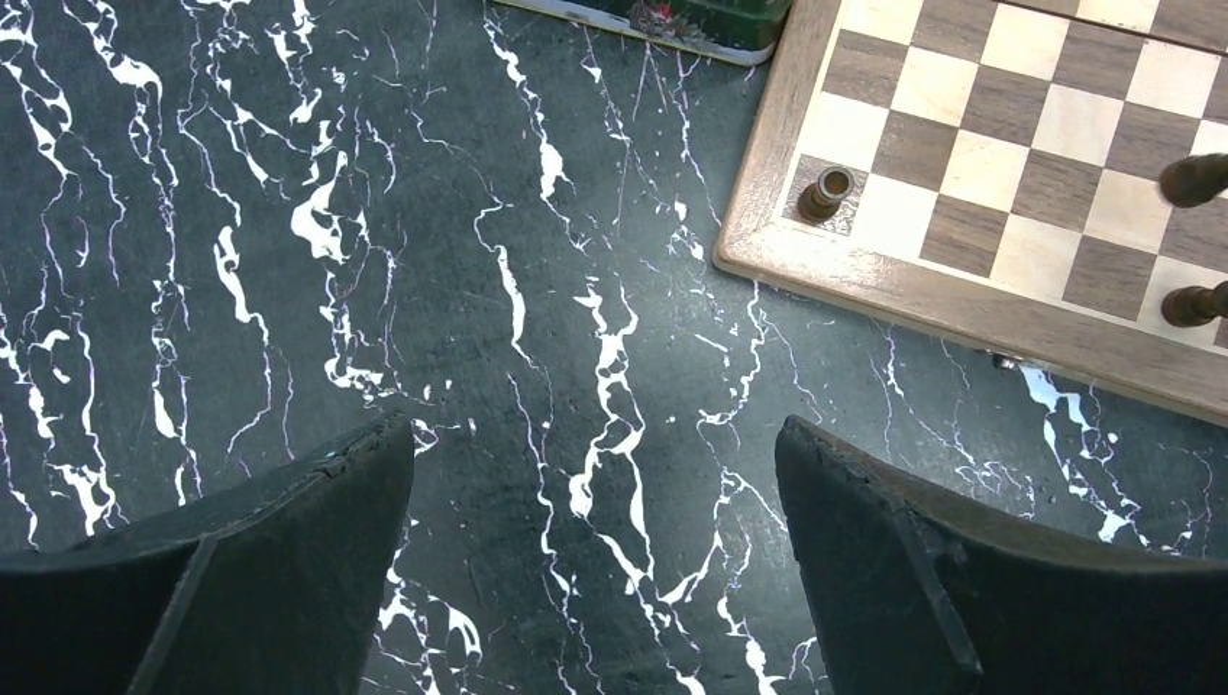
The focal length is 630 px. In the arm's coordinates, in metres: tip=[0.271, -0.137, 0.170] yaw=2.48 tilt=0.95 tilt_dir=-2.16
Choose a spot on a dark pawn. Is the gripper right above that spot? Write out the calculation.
Dark pawn: at (1195, 174)
Going straight down, the gripper lands at: (626, 413)
Gap right in the image ≈ 0.189 m
Gap up in the image ≈ 0.081 m
Image right, in the arm's axes = (cos(yaw), sin(yaw)) = (cos(2.48), sin(2.48)) = (-0.789, 0.614)
Image up, in the arm's axes = (-sin(yaw), cos(yaw)) = (-0.614, -0.789)
Move = gap right * image right + gap up * image up = 0.189 * (-0.789, 0.614) + 0.081 * (-0.614, -0.789) = (-0.199, 0.052) m
New position = tip + move = (0.271, -0.137) + (-0.199, 0.052) = (0.072, -0.085) m
Distance to move = sqrt((-0.199)^2 + 0.052^2) = 0.206 m
Lined up (within 0.02 m)? 0.206 >= 0.02, so no
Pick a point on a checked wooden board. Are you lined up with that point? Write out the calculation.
Checked wooden board: at (1004, 115)
Going straight down, the gripper lands at: (626, 413)
Gap right in the image ≈ 0.164 m
Gap up in the image ≈ 0.131 m
Image right, in the arm's axes = (cos(yaw), sin(yaw)) = (cos(2.48), sin(2.48)) = (-0.789, 0.614)
Image up, in the arm's axes = (-sin(yaw), cos(yaw)) = (-0.614, -0.789)
Move = gap right * image right + gap up * image up = 0.164 * (-0.789, 0.614) + 0.131 * (-0.614, -0.789) = (-0.210, -0.003) m
New position = tip + move = (0.271, -0.137) + (-0.210, -0.003) = (0.061, -0.140) m
Distance to move = sqrt((-0.210)^2 + (-0.003)^2) = 0.210 m
Lined up (within 0.02 m)? 0.210 >= 0.02, so no
